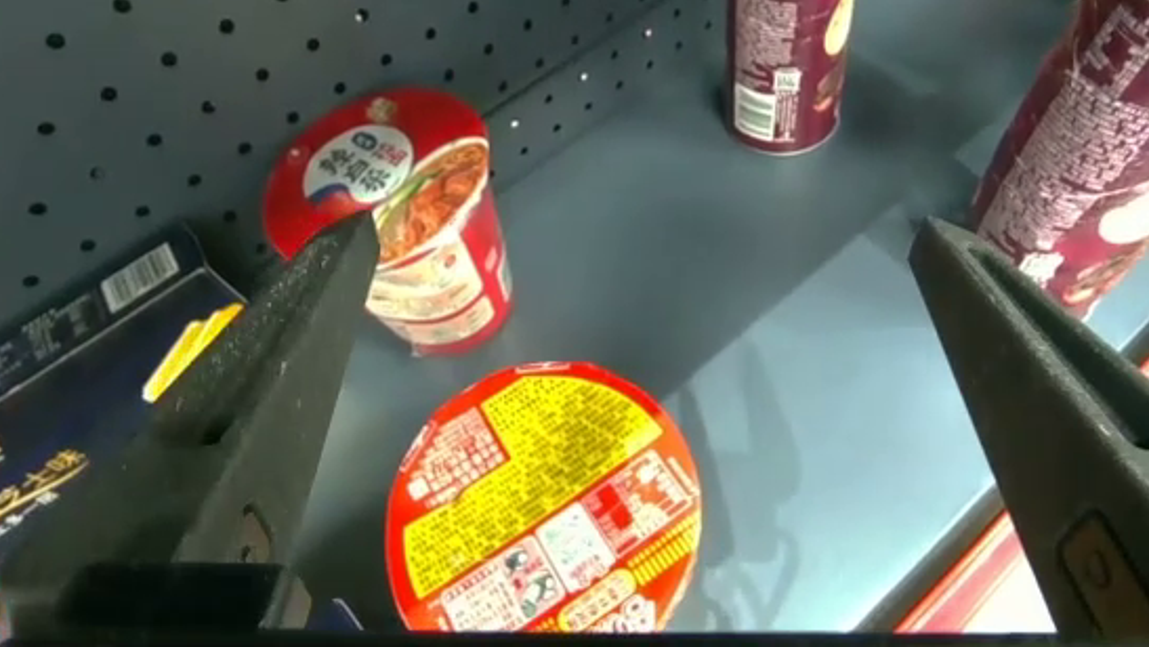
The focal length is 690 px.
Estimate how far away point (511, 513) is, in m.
0.207
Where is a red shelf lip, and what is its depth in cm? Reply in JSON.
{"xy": [956, 597], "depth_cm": 27.2}
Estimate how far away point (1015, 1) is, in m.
0.457
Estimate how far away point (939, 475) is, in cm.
29.5
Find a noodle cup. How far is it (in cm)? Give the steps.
Position in the image: (391, 160)
Edge pixels: (363, 99), (401, 336)
Apparent size = √((401 − 363)² + (336 − 99)²) = 240 px
Physical size ≈ 11.4 cm
Depth = focal length × physical size ÷ apparent size = 690 × 11.4 ÷ 240 = 32.8 cm
